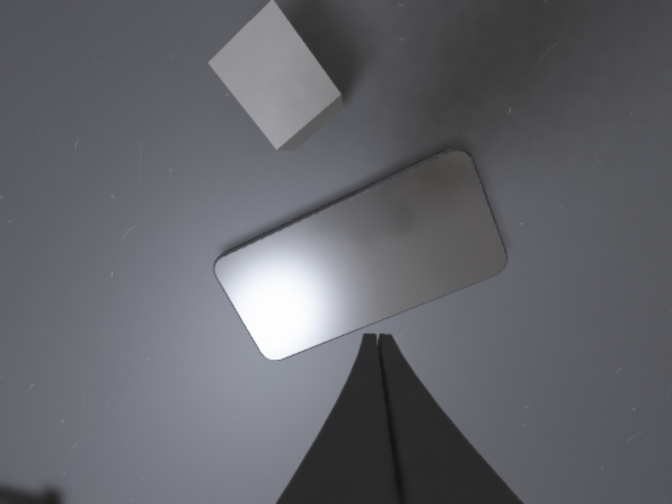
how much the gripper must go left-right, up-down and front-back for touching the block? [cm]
4.1 centimetres left, 9.7 centimetres up, 3.9 centimetres forward
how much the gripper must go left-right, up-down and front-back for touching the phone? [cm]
0.2 centimetres left, 1.1 centimetres up, 7.7 centimetres forward
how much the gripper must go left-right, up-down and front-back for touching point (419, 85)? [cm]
2.4 centimetres right, 10.2 centimetres up, 8.5 centimetres forward
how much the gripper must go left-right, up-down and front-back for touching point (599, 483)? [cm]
16.9 centimetres right, 15.8 centimetres down, 8.7 centimetres forward
